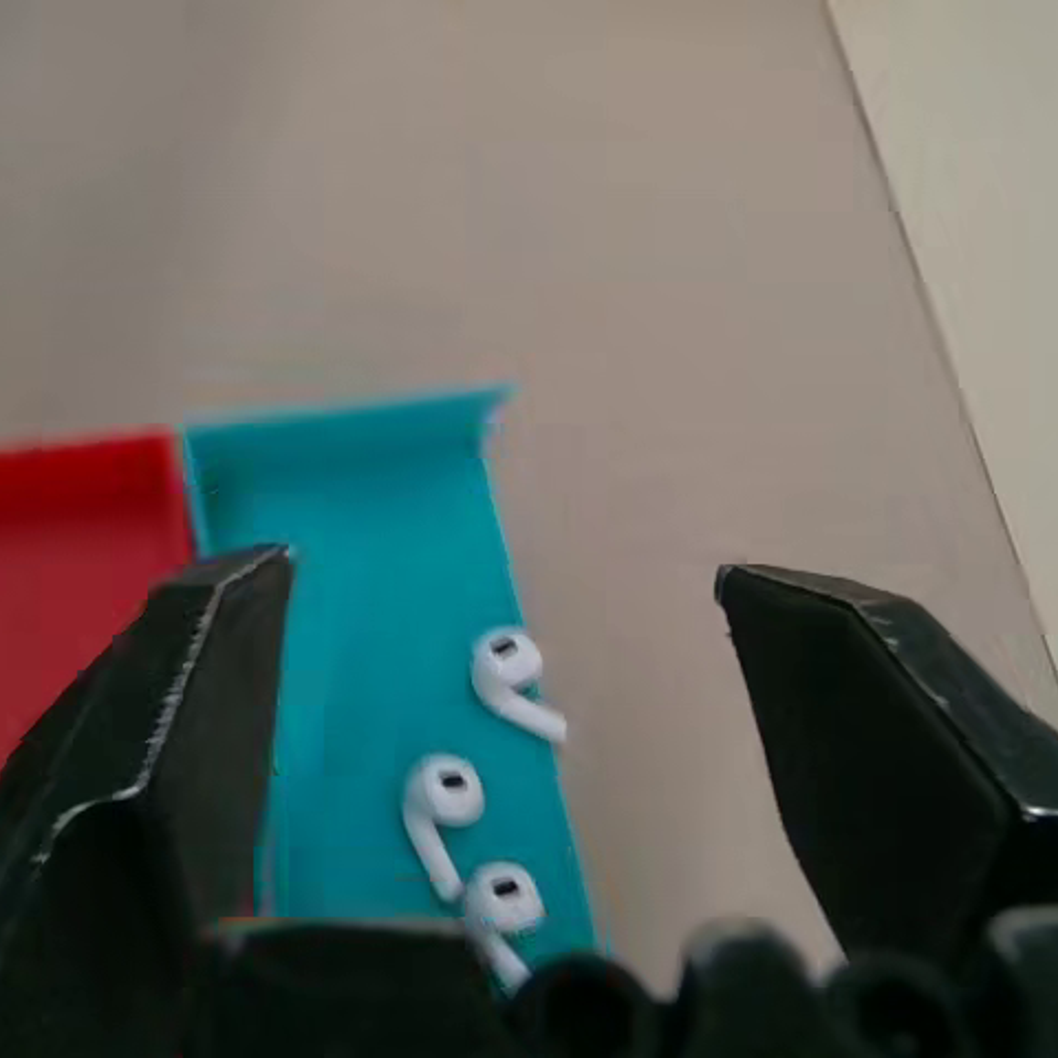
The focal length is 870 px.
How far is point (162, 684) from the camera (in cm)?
6.7
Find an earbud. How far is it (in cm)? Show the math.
Position in the image: (505, 666)
Opposite edges: (492, 630), (531, 733)
Size in pixels = sqrt((531 - 492)**2 + (733 - 630)**2) = 110 px
Actual size ~ 2.5 cm
Depth = focal length * actual size / size in pixels = 870 * 2.5 / 110 = 19.8 cm
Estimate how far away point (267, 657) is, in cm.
9.1
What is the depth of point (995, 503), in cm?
27.2
